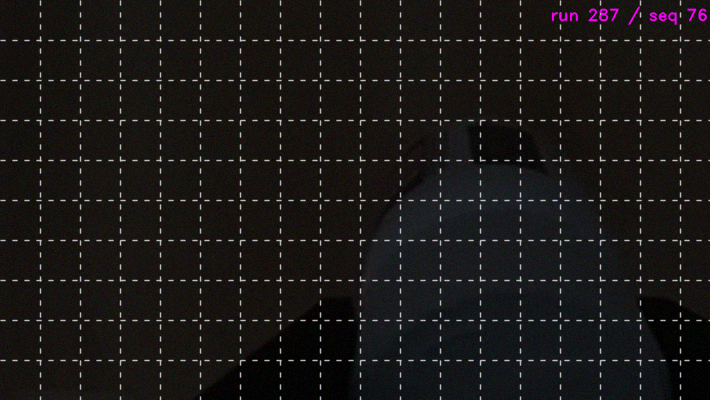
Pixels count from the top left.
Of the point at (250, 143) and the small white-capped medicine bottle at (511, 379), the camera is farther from the point at (250, 143).
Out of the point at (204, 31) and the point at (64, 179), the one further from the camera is the point at (64, 179).
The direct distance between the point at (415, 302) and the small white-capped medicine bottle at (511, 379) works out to 1.2 cm.
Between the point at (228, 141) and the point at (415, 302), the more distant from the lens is the point at (228, 141).
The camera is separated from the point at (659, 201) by 15.7 cm.
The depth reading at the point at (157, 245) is 16.7 cm.
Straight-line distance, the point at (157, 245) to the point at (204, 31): 4.1 cm.
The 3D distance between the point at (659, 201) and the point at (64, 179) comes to 13.3 cm.
